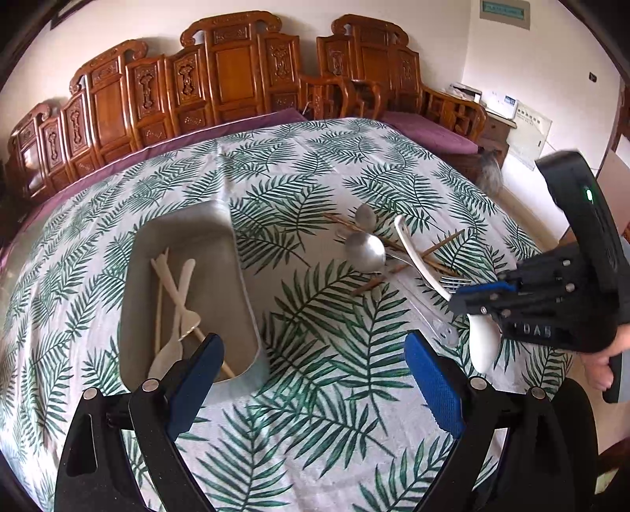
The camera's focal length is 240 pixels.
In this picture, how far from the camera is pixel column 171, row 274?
about 25.7 cm
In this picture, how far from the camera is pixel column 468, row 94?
about 113.3 cm
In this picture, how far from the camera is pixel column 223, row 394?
about 15.7 cm
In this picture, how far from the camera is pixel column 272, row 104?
about 104.7 cm
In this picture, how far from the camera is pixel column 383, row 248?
about 26.6 cm
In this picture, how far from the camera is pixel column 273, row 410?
about 17.3 cm
